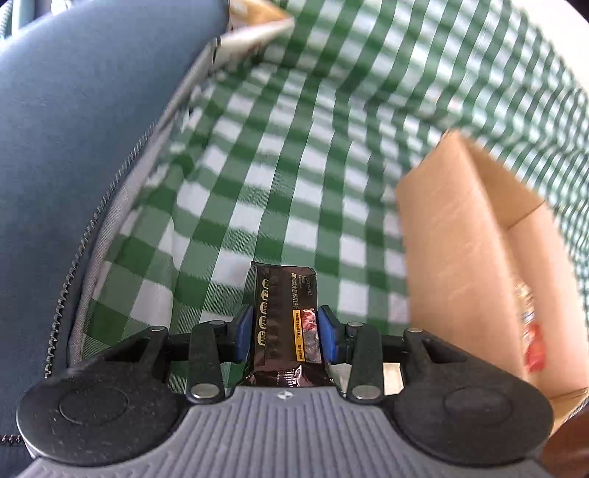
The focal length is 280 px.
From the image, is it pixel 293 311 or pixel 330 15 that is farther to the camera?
pixel 330 15

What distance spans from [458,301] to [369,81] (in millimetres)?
410

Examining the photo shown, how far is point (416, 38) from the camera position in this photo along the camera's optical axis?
347 millimetres

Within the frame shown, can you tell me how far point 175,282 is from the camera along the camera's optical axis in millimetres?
213

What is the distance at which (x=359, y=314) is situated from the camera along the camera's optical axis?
0.849 feet

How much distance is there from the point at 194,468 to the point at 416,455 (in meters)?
0.041

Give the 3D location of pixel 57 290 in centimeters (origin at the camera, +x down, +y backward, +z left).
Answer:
(3.1, -13.8, 15.9)

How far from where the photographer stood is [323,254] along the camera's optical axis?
280 mm

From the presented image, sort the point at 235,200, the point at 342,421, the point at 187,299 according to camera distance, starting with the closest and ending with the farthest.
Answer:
the point at 342,421, the point at 187,299, the point at 235,200

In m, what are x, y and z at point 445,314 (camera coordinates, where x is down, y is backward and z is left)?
(0.067, -0.225, -0.152)

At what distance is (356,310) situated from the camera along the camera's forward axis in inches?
10.25

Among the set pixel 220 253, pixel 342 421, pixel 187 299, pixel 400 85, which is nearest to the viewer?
pixel 342 421

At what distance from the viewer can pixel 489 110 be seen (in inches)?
16.67

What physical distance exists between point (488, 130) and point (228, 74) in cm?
54.4

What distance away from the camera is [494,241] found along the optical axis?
0.606ft

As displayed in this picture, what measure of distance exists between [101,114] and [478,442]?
24.0 cm

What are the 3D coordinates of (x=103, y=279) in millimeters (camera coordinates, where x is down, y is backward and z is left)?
(26, -173, 140)

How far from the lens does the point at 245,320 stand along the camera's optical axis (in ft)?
0.396

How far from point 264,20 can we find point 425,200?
0.330 meters

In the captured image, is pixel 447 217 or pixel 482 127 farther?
pixel 482 127

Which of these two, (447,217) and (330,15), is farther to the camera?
(330,15)

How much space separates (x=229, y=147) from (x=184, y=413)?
0.993ft

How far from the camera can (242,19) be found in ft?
0.996
